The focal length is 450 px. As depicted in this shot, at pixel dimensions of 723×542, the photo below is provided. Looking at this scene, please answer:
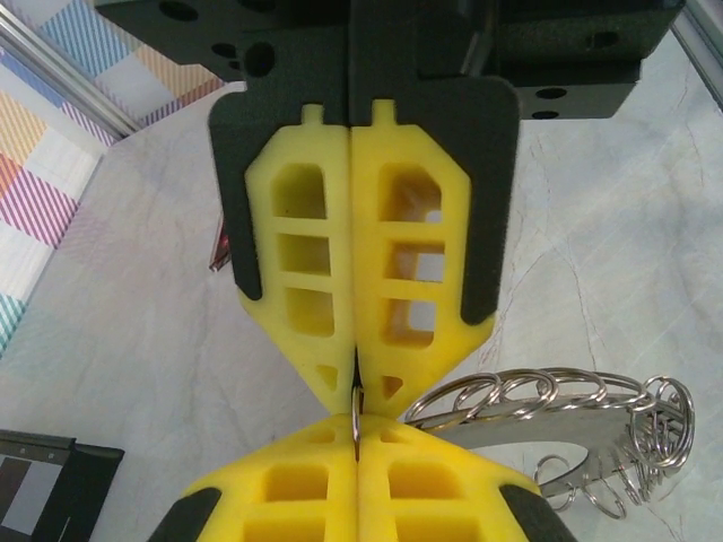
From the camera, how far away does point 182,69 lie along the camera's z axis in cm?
68.2

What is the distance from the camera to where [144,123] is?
2.501ft

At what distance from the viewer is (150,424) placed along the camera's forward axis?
0.336m

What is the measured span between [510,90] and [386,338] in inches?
1.85

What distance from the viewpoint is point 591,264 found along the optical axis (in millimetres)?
235

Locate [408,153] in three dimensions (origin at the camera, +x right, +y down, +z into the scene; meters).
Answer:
(0.008, -0.019, 0.070)

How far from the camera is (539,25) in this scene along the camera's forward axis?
7.9 cm

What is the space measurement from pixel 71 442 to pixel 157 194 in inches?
12.45

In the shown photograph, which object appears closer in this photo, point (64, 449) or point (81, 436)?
point (64, 449)

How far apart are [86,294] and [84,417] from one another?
0.167 m

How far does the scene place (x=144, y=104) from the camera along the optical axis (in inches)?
29.02

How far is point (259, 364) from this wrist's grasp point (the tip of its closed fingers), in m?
0.233

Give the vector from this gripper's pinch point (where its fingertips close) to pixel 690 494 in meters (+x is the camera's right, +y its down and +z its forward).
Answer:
(0.129, 0.051, 0.077)

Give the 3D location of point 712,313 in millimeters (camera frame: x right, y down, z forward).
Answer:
(160, 18, 197)

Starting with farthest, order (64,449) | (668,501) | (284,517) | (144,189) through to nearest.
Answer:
(144,189) > (64,449) > (668,501) > (284,517)

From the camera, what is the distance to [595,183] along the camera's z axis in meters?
0.258

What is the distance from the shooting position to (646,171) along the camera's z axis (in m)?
0.247

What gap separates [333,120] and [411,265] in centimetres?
3.0

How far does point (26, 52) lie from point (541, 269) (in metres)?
0.770

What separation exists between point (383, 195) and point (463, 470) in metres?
0.046

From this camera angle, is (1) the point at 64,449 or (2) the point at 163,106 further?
(2) the point at 163,106

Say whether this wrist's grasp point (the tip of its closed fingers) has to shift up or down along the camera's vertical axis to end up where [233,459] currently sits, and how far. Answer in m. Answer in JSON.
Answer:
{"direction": "down", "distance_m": 0.084}

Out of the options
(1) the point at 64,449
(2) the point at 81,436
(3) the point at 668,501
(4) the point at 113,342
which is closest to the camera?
(3) the point at 668,501

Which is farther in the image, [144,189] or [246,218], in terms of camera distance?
[144,189]

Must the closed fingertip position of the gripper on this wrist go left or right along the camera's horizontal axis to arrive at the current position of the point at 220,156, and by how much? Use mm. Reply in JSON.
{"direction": "left", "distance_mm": 25}

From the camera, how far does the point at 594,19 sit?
0.253 feet

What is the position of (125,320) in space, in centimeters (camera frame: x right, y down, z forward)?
(-22.2, 4.6, 42.7)
